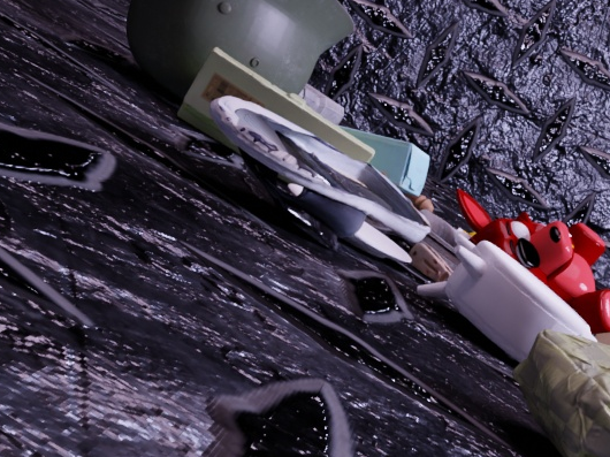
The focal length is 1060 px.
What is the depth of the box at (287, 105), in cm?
107.3
